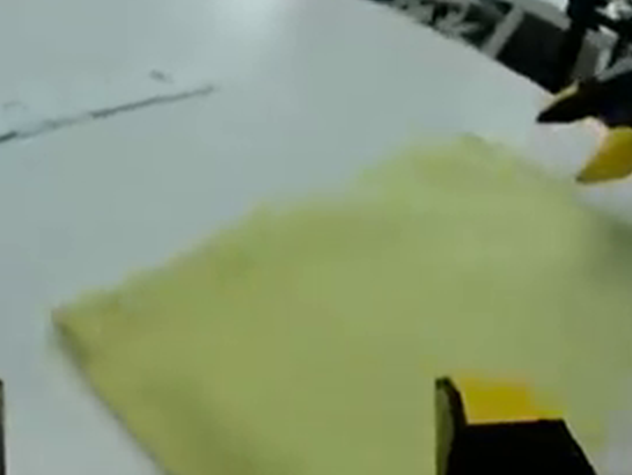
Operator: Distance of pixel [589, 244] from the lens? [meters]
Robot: 0.342 meters
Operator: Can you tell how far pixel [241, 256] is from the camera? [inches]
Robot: 9.8 inches
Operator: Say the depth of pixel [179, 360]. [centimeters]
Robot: 19.5 centimeters
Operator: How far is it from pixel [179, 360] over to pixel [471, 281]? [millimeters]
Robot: 171 millimeters
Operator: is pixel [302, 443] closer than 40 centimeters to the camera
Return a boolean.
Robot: True
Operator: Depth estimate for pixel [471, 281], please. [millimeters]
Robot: 278 millimeters
